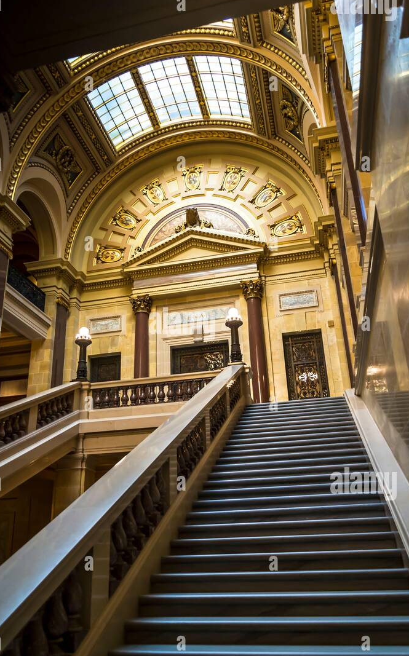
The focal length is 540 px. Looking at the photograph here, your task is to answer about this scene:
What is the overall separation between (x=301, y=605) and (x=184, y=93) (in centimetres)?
1711

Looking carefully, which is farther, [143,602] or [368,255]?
[368,255]

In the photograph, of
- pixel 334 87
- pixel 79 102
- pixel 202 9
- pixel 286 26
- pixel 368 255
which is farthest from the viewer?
pixel 79 102

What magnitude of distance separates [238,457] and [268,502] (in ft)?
5.64

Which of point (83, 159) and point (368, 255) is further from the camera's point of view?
point (83, 159)

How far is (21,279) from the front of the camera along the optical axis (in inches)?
588

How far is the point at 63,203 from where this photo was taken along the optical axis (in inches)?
678

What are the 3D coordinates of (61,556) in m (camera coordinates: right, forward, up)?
(-0.74, 2.75, -1.19)

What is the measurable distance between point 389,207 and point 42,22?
259 cm

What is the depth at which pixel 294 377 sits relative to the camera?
15.5m

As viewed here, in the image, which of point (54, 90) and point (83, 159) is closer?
point (54, 90)

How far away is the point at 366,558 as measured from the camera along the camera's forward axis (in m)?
3.94

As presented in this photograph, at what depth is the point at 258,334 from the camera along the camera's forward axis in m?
15.7

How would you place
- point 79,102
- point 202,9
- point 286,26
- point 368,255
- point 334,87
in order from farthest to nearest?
point 79,102 > point 286,26 > point 334,87 > point 368,255 > point 202,9

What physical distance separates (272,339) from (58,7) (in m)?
13.2

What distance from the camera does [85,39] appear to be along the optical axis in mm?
3433

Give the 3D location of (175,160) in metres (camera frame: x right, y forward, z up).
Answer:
(-1.00, 18.77, 5.68)

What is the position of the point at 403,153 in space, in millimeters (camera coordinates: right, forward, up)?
(1187, 3361, 1042)

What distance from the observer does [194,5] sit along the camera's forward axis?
3347mm

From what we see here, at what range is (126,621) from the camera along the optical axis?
130 inches

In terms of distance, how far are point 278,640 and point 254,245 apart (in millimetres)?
14131

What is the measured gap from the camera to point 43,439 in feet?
29.7

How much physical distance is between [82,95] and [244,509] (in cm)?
1364
